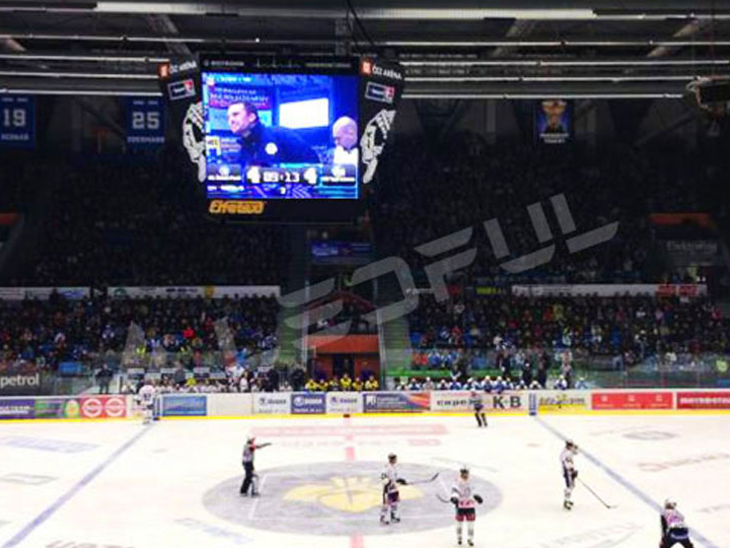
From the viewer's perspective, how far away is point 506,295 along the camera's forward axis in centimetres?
4023

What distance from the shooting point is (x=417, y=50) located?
26.2 meters

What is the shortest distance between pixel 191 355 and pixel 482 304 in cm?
1312

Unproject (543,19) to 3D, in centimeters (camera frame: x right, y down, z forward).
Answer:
(432, -614, 2198)

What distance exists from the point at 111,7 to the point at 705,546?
15585 mm

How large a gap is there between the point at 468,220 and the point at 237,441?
72.0 feet

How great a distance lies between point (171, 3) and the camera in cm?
1877

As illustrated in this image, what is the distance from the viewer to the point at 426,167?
159 feet

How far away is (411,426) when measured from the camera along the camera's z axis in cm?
2915

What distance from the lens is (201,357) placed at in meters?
32.6

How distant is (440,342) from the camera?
3684 cm

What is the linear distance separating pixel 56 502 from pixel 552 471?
37.4 feet

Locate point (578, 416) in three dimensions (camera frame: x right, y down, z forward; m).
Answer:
(7.29, 4.87, 31.06)

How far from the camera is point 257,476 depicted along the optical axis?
67.2ft

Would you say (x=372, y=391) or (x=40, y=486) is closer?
(x=40, y=486)

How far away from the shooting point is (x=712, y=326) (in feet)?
124

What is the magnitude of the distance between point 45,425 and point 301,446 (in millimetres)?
9266

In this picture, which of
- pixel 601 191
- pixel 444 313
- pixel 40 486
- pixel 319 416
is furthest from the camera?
pixel 601 191

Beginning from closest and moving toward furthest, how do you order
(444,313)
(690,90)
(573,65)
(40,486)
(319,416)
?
(690,90), (40,486), (573,65), (319,416), (444,313)

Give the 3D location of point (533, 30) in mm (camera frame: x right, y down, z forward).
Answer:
(4397, -6324, 23693)

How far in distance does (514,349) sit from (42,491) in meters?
18.6

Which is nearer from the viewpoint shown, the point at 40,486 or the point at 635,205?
the point at 40,486
